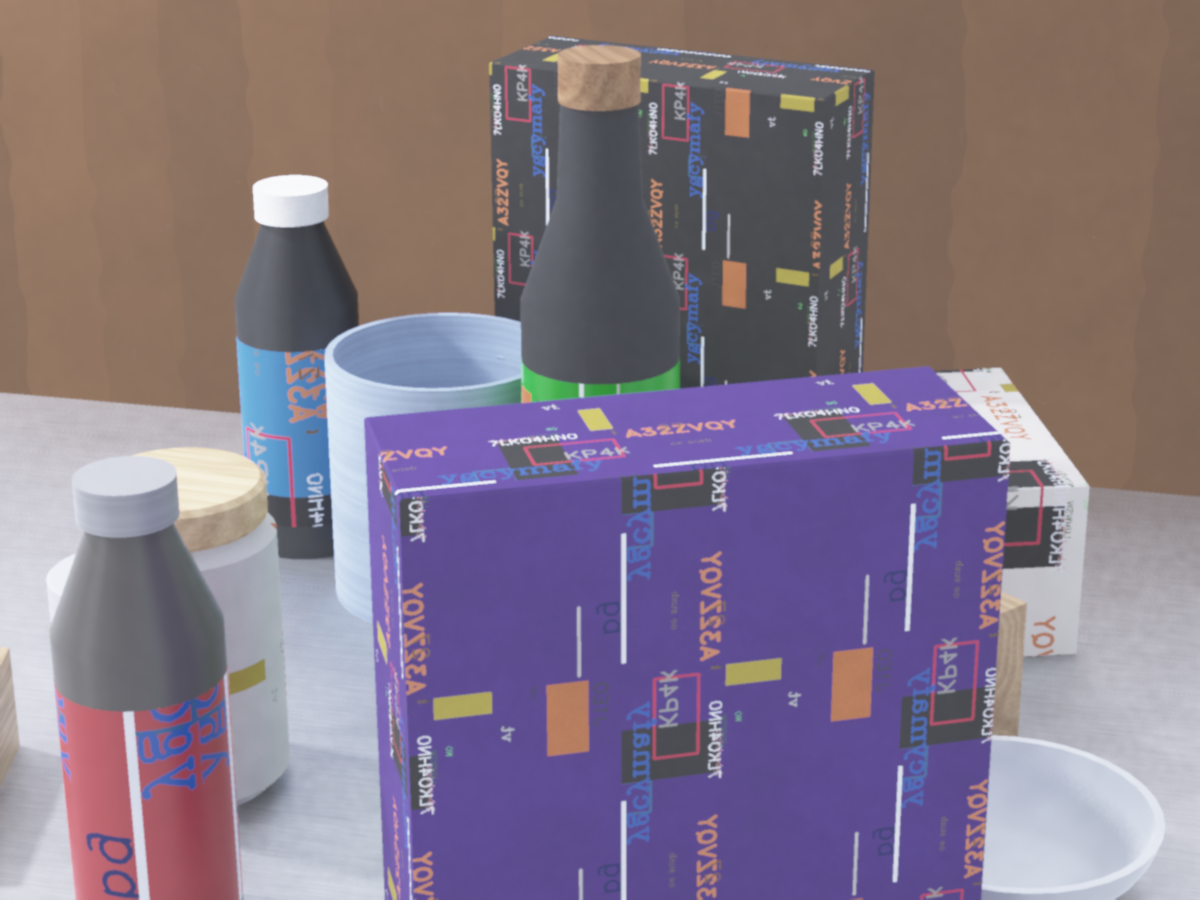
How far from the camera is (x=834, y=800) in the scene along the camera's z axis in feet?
2.162

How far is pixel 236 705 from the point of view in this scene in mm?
817

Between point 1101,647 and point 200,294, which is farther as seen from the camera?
point 200,294

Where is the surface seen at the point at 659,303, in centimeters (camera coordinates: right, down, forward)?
(2.2, -5.4, 89.2)

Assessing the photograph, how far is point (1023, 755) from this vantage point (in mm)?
820

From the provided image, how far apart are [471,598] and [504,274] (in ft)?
1.451

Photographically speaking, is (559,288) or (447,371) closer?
(559,288)

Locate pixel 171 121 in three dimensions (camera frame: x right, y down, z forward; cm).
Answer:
(-24.8, -19.0, 140.3)

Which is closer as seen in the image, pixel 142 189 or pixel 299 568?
pixel 299 568

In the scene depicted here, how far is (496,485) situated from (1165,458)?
80.7cm

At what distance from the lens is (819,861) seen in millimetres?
665

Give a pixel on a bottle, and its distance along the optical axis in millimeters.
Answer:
[289,356], 991 millimeters

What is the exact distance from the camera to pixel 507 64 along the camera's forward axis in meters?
1.003

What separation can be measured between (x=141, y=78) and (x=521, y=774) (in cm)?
85.7

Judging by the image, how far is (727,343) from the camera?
1001mm

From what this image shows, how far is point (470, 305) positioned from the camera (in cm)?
140.2

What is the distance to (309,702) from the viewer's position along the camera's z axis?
907 mm

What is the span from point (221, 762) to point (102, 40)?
0.763m
